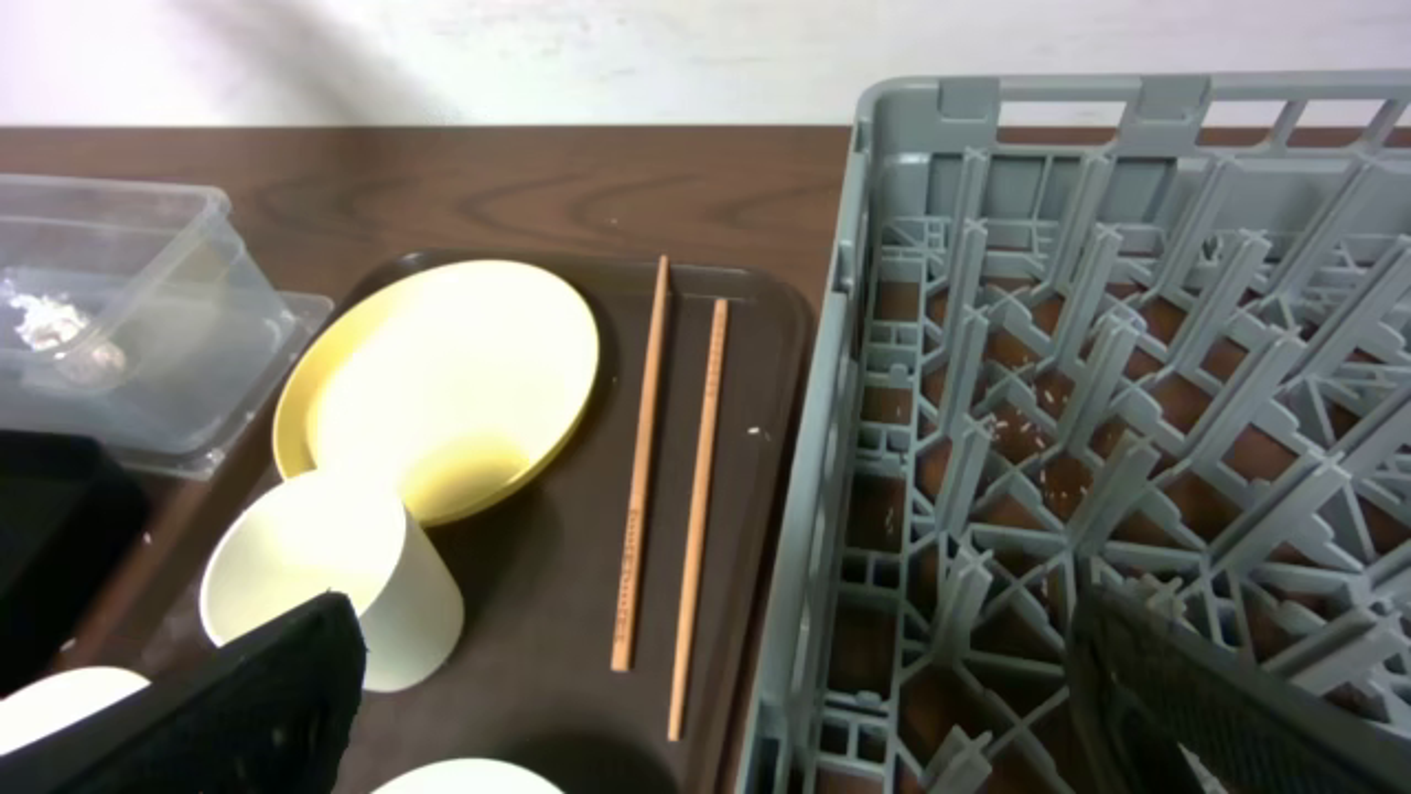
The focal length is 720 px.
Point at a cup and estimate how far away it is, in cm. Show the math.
Pixel: (331, 537)
Endpoints: (220, 542), (461, 613)
Apparent span = sqrt((461 - 220)^2 + (613 - 542)^2) = 251 px
Actual span ≈ 9.8 cm
Depth = focal length * actual span / apparent span = 720 * 9.8 / 251 = 28.1 cm
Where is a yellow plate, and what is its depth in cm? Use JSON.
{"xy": [433, 398], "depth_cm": 41.1}
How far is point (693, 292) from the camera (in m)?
0.43
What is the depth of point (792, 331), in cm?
40.2
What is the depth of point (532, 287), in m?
0.43
